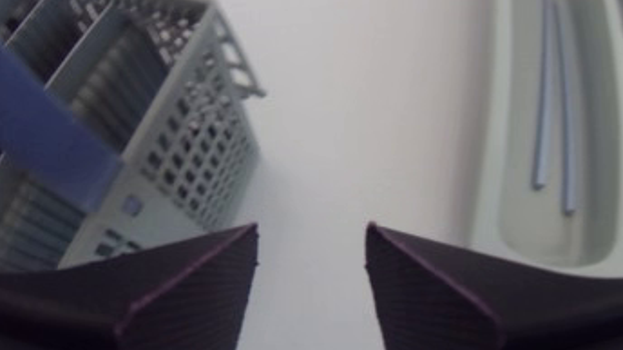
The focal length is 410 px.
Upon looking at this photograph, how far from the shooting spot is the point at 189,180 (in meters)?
0.16

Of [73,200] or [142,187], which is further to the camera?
[142,187]

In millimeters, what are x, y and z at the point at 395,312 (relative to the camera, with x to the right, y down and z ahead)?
(18, 30, 83)

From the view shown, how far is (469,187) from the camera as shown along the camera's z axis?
0.730 feet

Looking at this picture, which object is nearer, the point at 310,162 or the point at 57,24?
the point at 57,24

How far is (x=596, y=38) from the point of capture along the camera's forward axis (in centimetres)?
21.8

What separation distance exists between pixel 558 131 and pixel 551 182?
37mm

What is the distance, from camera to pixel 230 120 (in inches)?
7.10

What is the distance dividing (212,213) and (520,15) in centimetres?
25.7

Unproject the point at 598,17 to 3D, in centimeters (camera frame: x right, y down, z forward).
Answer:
(19.8, -10.2, 21.7)

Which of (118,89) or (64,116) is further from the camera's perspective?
(118,89)

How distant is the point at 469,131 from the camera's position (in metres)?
0.24

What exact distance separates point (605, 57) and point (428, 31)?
0.13 meters

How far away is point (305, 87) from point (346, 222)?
0.09 meters

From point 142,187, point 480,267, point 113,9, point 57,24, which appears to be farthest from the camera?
point 57,24

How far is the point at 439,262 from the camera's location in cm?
6.8

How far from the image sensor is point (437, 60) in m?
0.26

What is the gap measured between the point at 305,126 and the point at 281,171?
32 millimetres

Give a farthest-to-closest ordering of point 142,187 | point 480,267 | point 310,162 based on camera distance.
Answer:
point 310,162 > point 142,187 > point 480,267

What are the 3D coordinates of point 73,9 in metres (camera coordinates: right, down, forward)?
(-0.123, -0.080, 0.172)

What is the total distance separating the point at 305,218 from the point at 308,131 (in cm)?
5.4

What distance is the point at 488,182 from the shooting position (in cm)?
18.5

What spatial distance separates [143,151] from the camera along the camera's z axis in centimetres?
12.4
